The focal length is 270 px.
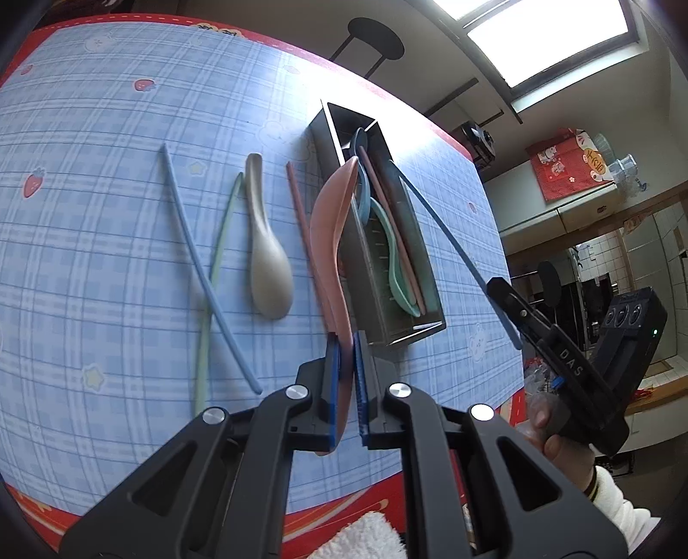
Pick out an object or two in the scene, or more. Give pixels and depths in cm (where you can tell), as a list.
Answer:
- white towel [366,537]
- pink spoon [333,224]: 10.9 cm
- green chopstick [216,269]: 18.8 cm
- metal tray [366,267]: 22.7 cm
- beige spoon [267,262]: 20.1 cm
- pink chopstick [300,214]: 24.8 cm

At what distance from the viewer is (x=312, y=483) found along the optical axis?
0.585 feet

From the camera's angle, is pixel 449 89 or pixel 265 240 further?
pixel 449 89

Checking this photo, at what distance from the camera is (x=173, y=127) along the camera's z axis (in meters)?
0.19

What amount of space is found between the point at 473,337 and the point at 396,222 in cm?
22.8

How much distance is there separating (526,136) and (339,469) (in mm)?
2125

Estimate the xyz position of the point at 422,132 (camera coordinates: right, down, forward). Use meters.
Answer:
(0.166, -0.307, 0.490)

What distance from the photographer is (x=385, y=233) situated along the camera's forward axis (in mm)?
316

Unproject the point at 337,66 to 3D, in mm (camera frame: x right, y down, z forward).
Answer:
(-12, -404, 391)

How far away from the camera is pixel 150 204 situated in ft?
0.54

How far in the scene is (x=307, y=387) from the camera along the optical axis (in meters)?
0.08

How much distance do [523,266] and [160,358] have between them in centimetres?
271.7

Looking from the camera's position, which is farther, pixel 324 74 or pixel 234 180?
pixel 324 74

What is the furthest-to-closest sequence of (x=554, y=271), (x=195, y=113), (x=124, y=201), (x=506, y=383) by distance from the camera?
(x=554, y=271) > (x=506, y=383) > (x=195, y=113) > (x=124, y=201)

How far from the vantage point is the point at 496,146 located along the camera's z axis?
60.24 inches

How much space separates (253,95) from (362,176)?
172 millimetres

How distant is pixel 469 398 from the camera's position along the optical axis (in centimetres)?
33.8

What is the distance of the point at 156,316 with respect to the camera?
0.15m
